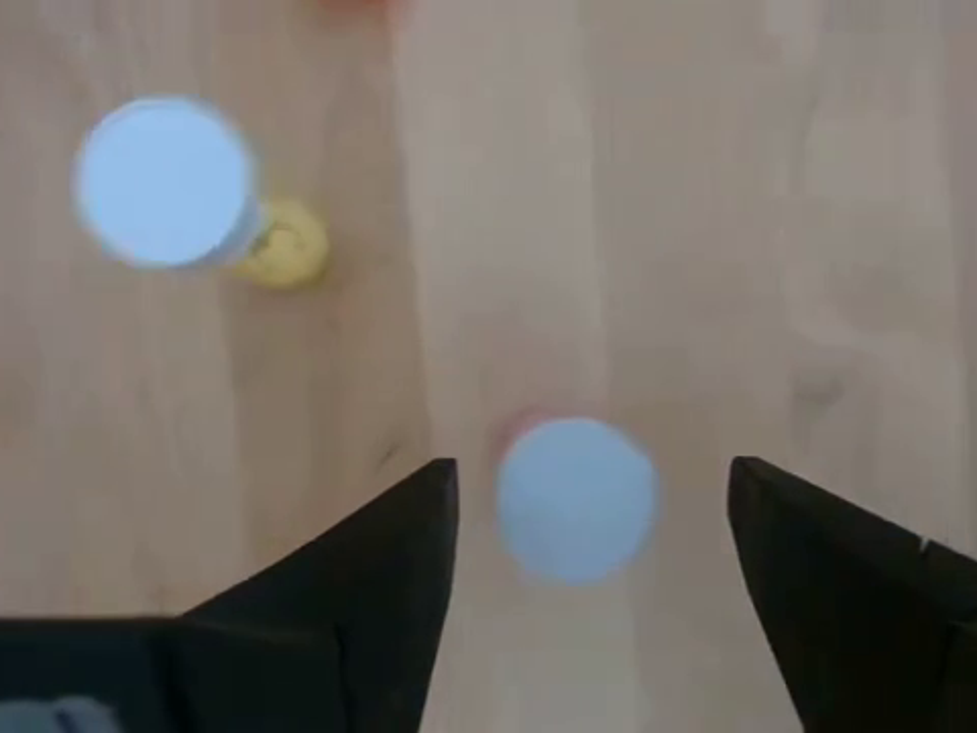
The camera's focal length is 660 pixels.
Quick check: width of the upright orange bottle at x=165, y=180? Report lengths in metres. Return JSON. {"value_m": 0.027}
